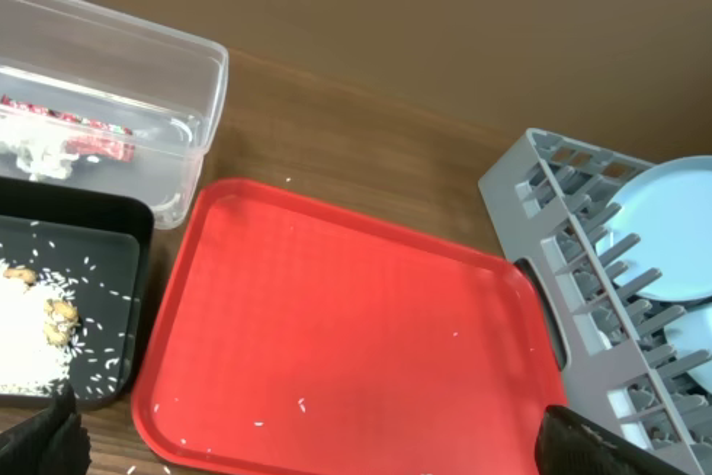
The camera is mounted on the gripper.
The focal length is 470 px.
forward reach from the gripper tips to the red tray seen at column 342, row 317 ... 324 mm.
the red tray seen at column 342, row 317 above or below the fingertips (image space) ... Above.
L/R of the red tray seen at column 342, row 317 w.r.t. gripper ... Right.
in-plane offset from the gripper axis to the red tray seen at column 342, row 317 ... Right 30 mm, down 180 mm.
